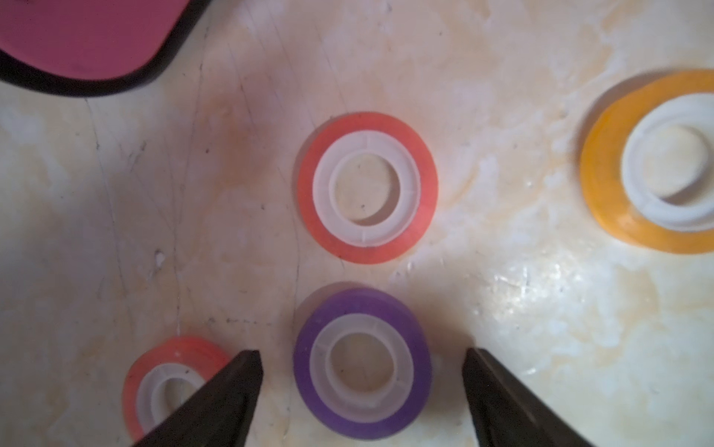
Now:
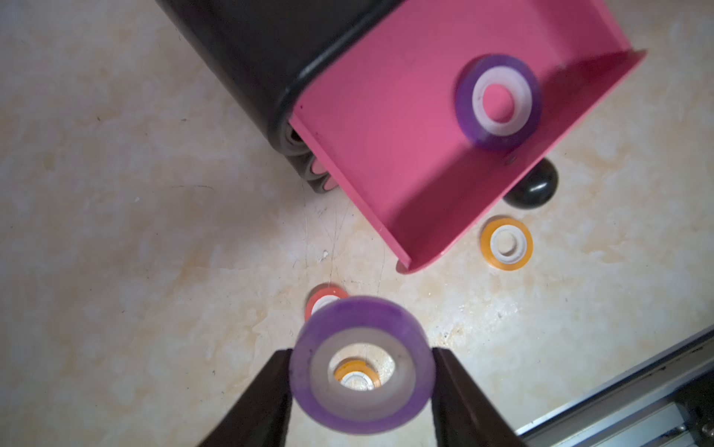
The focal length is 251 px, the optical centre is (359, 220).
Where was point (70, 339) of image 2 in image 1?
out of view
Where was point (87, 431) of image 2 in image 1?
out of view
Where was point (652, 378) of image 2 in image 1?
out of view
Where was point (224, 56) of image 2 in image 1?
moved
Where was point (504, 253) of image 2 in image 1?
[665, 195]
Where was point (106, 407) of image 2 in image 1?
out of view
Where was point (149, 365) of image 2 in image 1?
out of view
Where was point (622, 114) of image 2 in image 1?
out of view
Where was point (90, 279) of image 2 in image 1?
out of view
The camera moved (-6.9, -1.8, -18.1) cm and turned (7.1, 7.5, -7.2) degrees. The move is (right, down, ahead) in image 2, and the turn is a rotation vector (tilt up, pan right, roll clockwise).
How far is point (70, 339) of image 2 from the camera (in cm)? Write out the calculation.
Match in image 1: out of view, so can't triangulate
Depth ≈ 27.1 cm
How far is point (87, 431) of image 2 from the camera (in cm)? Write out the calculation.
Match in image 1: out of view, so can't triangulate
Depth ≈ 26.4 cm
